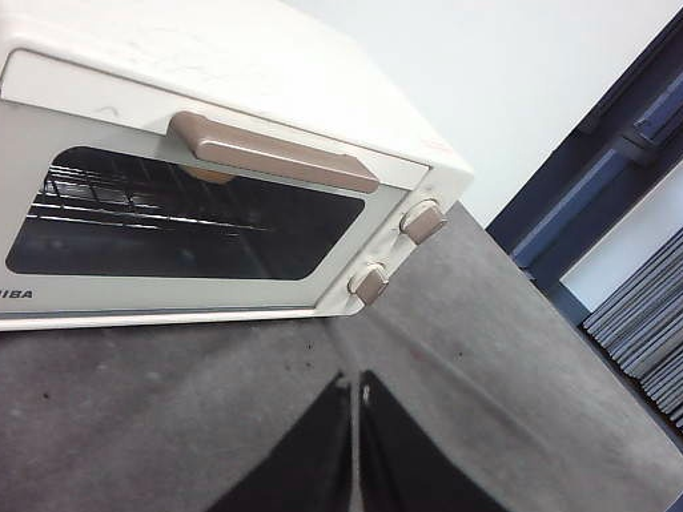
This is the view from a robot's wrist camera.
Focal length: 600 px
the depth at the surface at (x=148, y=382)? Tell me briefly.

About 41.3 cm.

Camera distance of the surface at (x=455, y=161)? Tell me briefly.

Somewhere near 46.8 cm.

The surface at (x=302, y=334) from the surface at (x=31, y=64), distance? Tell me briefly.

Around 35.3 cm, point to point.

Between the surface at (x=302, y=334) and the surface at (x=537, y=29), what's closest to the camera? Answer in a sentence.

It's the surface at (x=302, y=334).

For this image, determine the depth of the surface at (x=539, y=302). Tell me briefly.

100.3 cm from the camera.

The surface at (x=511, y=305) to the surface at (x=148, y=382), how far? Tell me briefly.

Looks like 63.7 cm.

